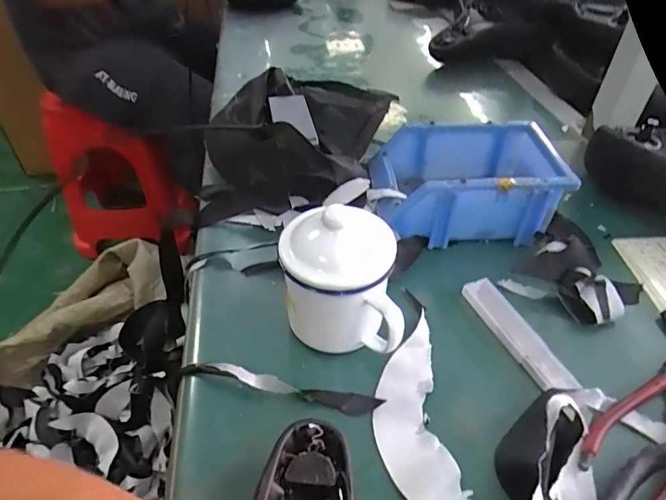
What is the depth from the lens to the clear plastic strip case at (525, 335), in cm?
37.2
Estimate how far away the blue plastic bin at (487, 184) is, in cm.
47.0
